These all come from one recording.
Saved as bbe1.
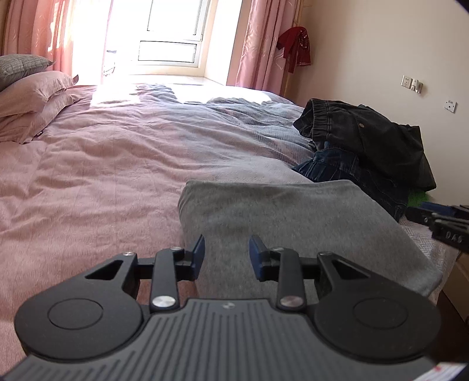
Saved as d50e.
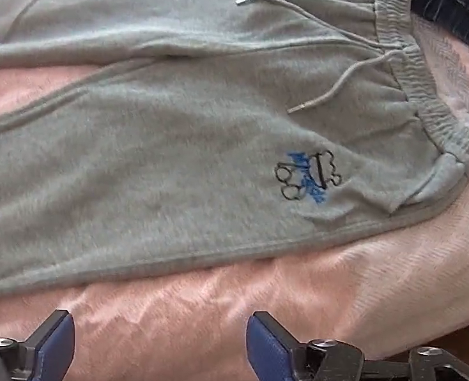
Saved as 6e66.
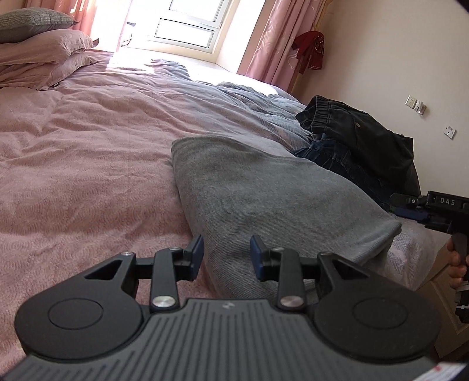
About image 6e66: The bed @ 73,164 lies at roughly 25 cm from the camera.
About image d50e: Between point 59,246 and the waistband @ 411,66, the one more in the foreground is point 59,246.
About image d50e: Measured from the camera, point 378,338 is 45 cm away.
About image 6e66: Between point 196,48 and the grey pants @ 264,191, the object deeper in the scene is point 196,48.
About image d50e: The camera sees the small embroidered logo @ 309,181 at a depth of 47 cm.
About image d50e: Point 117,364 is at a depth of 39 cm.
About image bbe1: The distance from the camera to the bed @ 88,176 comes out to 37 cm.
